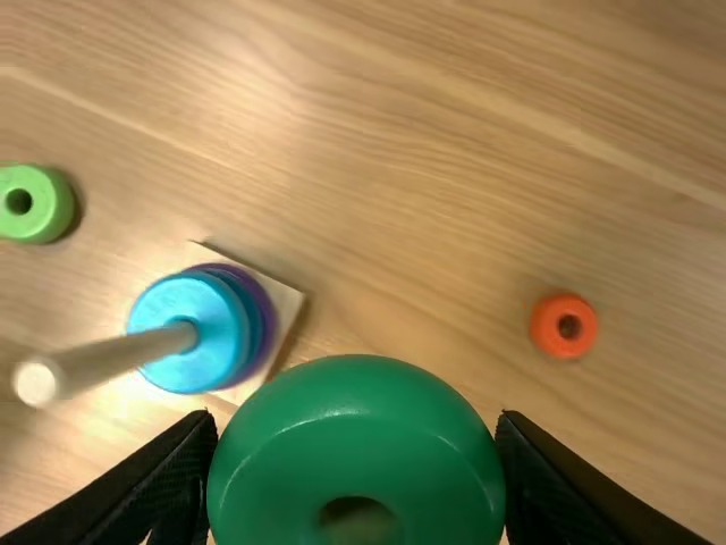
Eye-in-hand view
Not the pixel distance, the real one: how far is the surface at (366, 294) from the surface at (216, 293)? Report lengths in inches. Going straight from the surface at (366, 294) to the surface at (216, 293) covers 4.4 inches.
Distance from camera: which is greater, the surface at (494, 100) or the surface at (216, 293)? Between the surface at (494, 100) and the surface at (216, 293), the greater distance from the camera belongs to the surface at (494, 100).
Is the surface at (403, 454) located more distant from the camera compared to the surface at (304, 315)? no
From this vantage point, how far off is the surface at (500, 400)? Report lengths in inches. From the viewpoint of this photo, the surface at (500, 400) is 12.0 inches away.
How far away from the viewer does the surface at (348, 154) sit? Report lengths in inches. The surface at (348, 154) is at a depth of 12.0 inches.
Report the depth value at the surface at (366, 294). Report lengths in inches. By my estimate, the surface at (366, 294) is 12.0 inches from the camera.
distance the surface at (304, 315) and the surface at (500, 400)
Report lengths in inches. The 3D distance between the surface at (304, 315) and the surface at (500, 400) comes to 5.9 inches.
How far are the surface at (348, 154) and the surface at (403, 454) from each other? Report lengths in inches. Going straight from the surface at (348, 154) to the surface at (403, 454) covers 10.0 inches.
